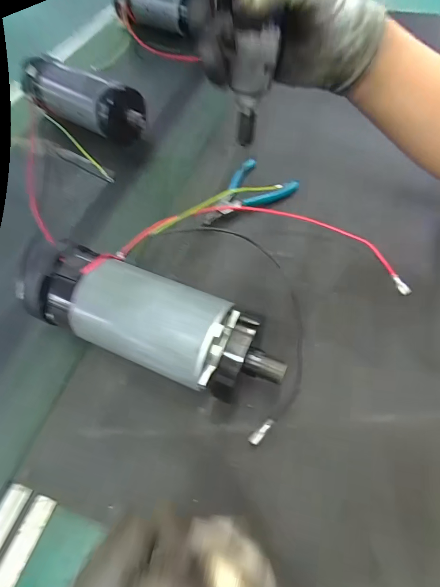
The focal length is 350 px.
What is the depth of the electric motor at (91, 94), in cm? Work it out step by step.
Endpoints: (21, 71), (145, 125)
Actual size ~ 22.1 cm
Size in pixels = sqrt((145 - 21)**2 + (125 - 71)**2) = 135 px
Distance = focal length * actual size / size in pixels = 350 * 22.1 / 135 = 57.3 cm
